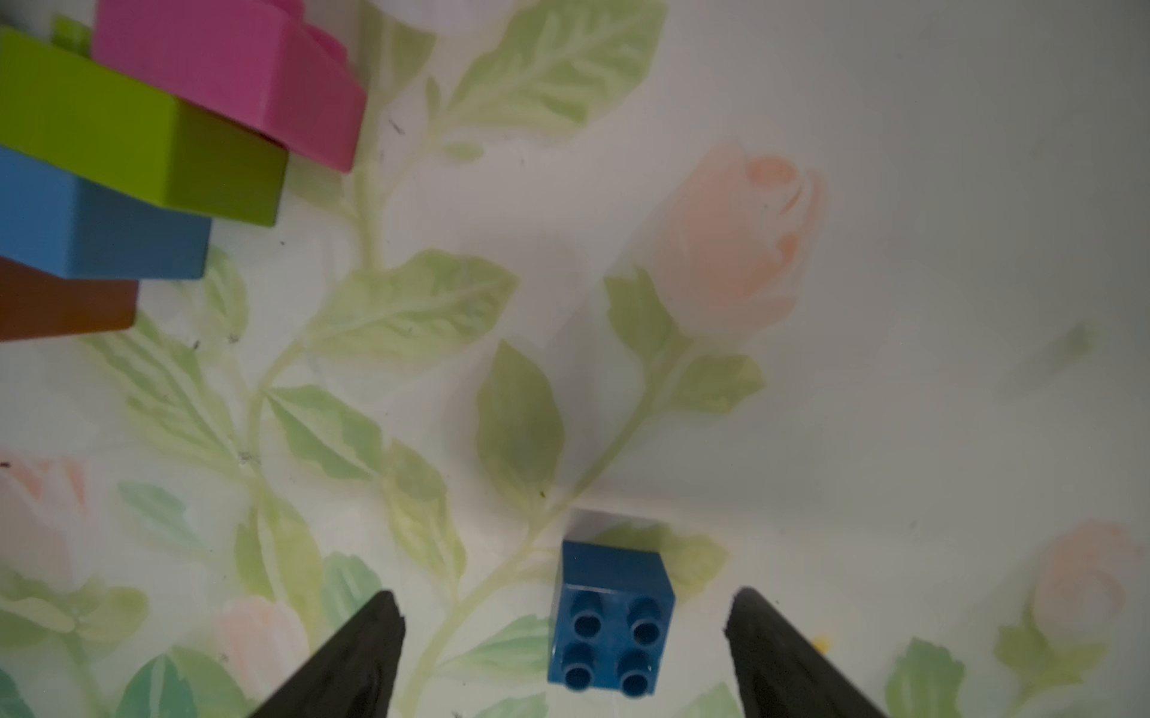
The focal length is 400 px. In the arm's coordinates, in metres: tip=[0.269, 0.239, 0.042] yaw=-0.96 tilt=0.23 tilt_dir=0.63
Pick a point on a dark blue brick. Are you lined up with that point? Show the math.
Dark blue brick: at (610, 615)
Spot straight below the gripper: (567, 518)
Gap right in the image ≈ 0.012 m
Gap up in the image ≈ -0.016 m
Image right, in the arm's axes = (cos(yaw), sin(yaw)) = (cos(-0.96), sin(-0.96)) = (0.574, -0.819)
Image up, in the arm's axes = (-sin(yaw), cos(yaw)) = (0.819, 0.574)
Move = gap right × image right + gap up × image up = 0.012 × (0.574, -0.819) + (-0.016) × (0.819, 0.574) = (-0.006, -0.019) m
Goal = tip + move = (0.269, 0.239) + (-0.006, -0.019) = (0.263, 0.220) m
Distance to move = √((-0.006)² + (-0.019)²) = 0.01992 m
Lined up (within 0.02 m)? 0.01992 < 0.02, so yes
